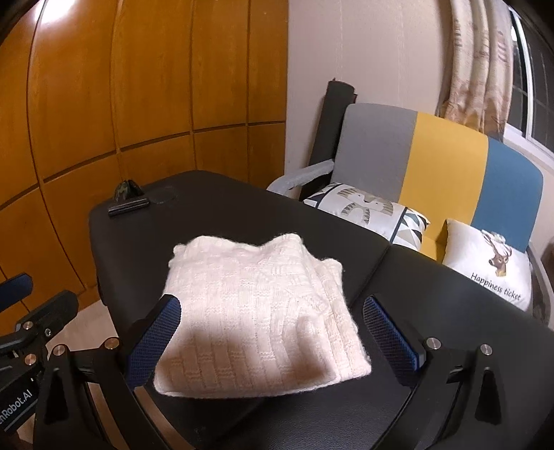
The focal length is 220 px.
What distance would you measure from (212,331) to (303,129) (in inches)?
59.30

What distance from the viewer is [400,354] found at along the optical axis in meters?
0.069

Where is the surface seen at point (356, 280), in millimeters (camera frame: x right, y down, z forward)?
(144, 98, 368)

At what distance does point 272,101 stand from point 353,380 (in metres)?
1.493

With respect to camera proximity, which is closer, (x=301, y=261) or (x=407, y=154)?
(x=301, y=261)

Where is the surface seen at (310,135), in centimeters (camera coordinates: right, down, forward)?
(24.0, -63.2, 145.0)

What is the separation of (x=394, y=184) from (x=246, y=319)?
3.180ft

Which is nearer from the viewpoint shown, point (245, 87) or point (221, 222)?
point (221, 222)

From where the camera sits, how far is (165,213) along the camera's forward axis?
572 mm

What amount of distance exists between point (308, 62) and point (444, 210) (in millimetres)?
1264

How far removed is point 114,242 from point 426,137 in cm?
124.3

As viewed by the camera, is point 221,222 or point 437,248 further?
point 437,248

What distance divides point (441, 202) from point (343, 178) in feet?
1.736

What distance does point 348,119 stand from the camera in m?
1.051

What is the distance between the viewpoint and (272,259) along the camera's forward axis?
329 millimetres

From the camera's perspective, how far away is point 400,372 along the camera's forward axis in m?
0.066

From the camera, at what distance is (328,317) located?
26.3 centimetres

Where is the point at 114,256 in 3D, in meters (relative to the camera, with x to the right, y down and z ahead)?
(-0.367, 0.067, 0.396)

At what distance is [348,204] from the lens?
832mm

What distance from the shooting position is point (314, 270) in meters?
0.339

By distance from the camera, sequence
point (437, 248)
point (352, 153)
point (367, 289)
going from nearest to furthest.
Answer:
point (367, 289) → point (437, 248) → point (352, 153)

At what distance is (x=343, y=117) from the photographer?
1101 millimetres

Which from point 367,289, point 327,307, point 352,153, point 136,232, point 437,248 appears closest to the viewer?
point 327,307
